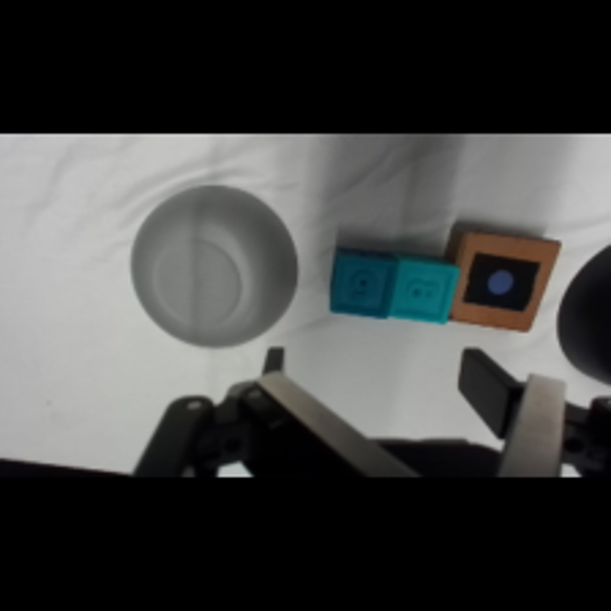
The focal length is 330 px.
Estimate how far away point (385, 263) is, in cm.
30.8
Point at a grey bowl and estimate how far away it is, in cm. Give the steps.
Location: (214, 265)
Edges: (156, 209), (271, 325)
Apparent size = √((271 - 156)² + (325 - 209)²) = 163 px
Physical size ≈ 15.8 cm
Depth = focal length × physical size / apparent size = 330 × 15.8 / 163 = 32.0 cm
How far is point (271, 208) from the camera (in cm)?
34.4
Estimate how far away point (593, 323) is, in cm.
34.3
